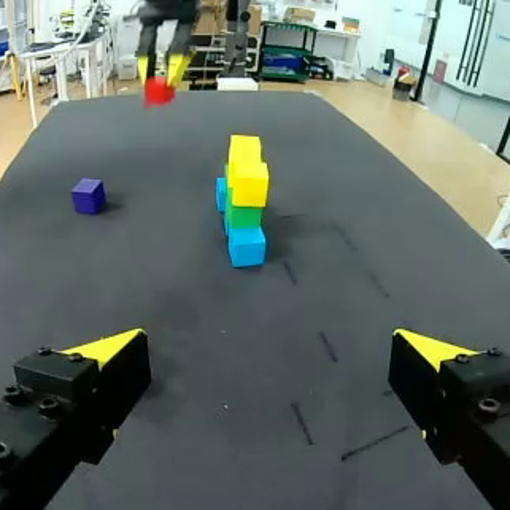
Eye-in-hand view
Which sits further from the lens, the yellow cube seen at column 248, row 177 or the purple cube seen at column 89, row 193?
The purple cube

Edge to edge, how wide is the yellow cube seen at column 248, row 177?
37 mm

